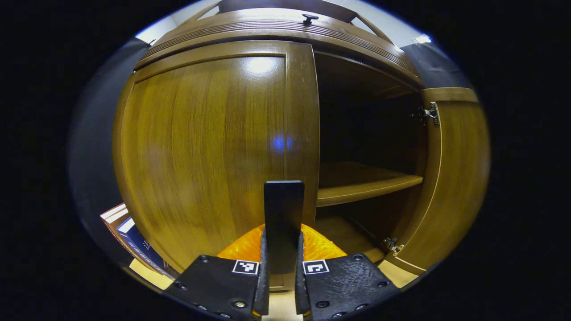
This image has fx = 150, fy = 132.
pixel (287, 118) → pixel (247, 63) length (mm) = 86
dist pixel (201, 247) to pixel (325, 172) (mm) = 297
pixel (201, 247) range from camera (mm) = 151
